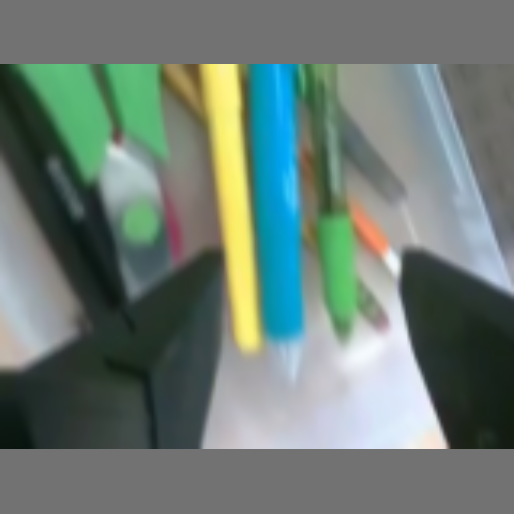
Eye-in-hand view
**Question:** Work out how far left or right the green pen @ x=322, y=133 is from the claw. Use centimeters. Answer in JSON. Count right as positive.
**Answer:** {"right_cm": 0.7}

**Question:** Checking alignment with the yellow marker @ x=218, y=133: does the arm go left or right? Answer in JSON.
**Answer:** {"answer": "left"}

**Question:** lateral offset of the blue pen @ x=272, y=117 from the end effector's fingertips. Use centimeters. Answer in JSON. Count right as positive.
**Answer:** {"right_cm": -0.9}

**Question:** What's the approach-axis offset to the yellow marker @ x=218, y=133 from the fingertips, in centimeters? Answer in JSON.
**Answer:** {"answer_cm": 4.7}

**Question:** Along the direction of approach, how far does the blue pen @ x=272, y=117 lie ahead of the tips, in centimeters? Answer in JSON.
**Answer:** {"answer_cm": 5.1}

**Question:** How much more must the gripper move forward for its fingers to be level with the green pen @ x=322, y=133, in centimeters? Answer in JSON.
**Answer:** {"answer_cm": 5.7}

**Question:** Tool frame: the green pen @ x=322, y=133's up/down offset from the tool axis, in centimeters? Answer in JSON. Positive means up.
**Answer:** {"up_cm": 1.5}

